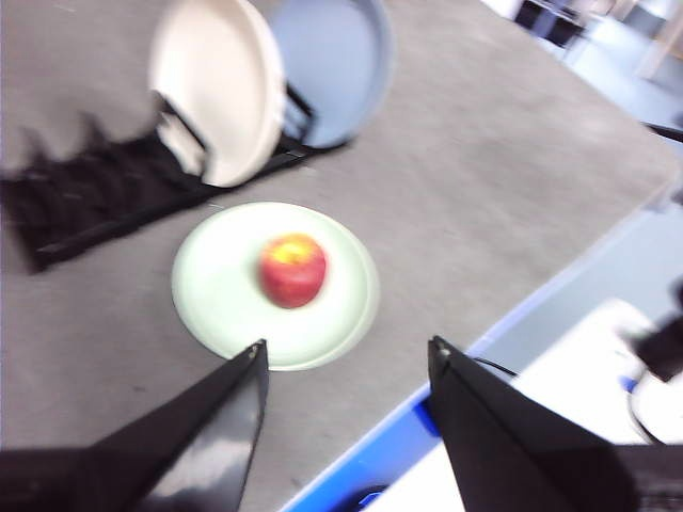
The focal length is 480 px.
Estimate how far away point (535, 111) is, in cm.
80.1
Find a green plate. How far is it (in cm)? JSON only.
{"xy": [224, 308], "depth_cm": 48.6}
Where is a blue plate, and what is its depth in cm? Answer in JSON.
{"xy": [335, 43], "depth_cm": 59.4}
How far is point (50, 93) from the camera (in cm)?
60.1
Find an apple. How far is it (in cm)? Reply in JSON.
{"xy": [292, 264], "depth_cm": 47.2}
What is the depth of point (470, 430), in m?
0.101
